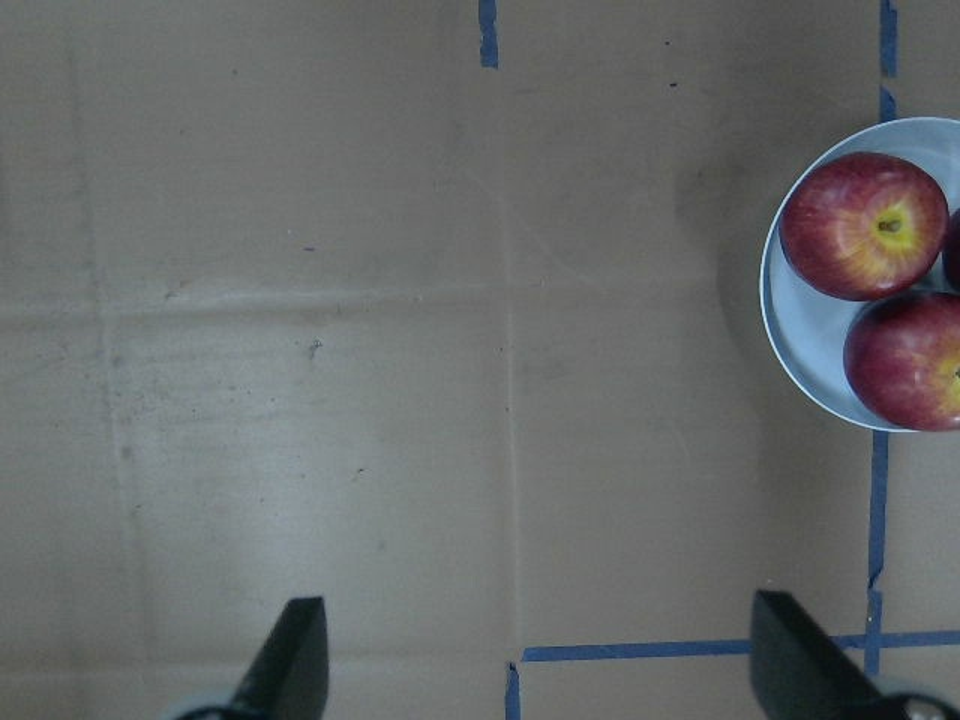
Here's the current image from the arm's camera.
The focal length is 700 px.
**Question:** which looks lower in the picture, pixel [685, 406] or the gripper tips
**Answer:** In the picture, the gripper tips appear lower than pixel [685, 406].

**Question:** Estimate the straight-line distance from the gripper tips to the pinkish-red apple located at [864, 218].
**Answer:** The gap between the jaw tips and the pinkish-red apple located at [864, 218] is about 29.3 cm.

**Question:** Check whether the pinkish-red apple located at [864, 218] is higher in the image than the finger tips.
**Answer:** Yes.

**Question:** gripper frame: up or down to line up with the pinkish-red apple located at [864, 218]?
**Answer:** In gripper coordinates, the vertical direction toward the pinkish-red apple located at [864, 218] is up.

